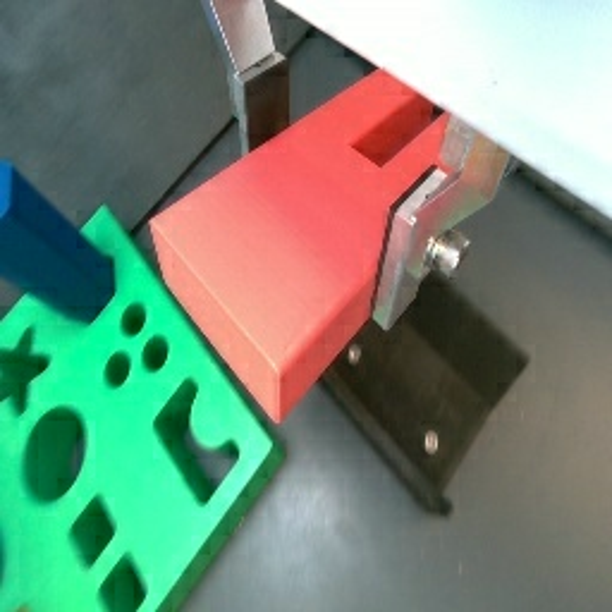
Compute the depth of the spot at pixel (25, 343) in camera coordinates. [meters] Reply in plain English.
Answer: Relative to the camera, the spot at pixel (25, 343) sits at a depth of 0.316 meters.
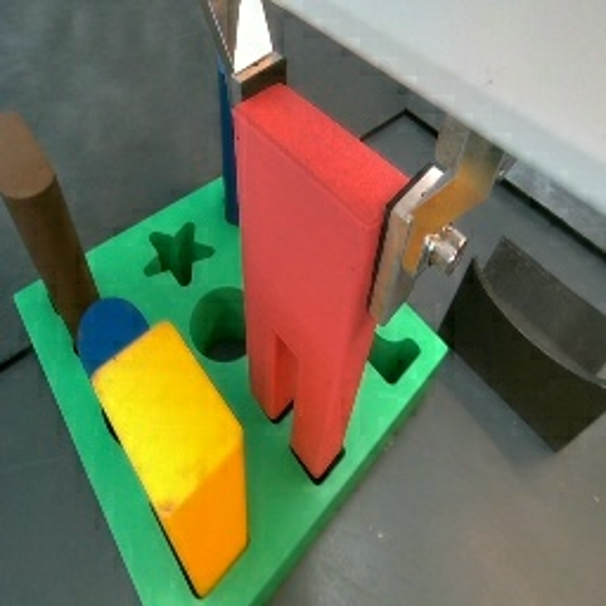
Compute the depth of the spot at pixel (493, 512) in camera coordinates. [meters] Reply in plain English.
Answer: Relative to the camera, the spot at pixel (493, 512) sits at a depth of 0.272 meters.
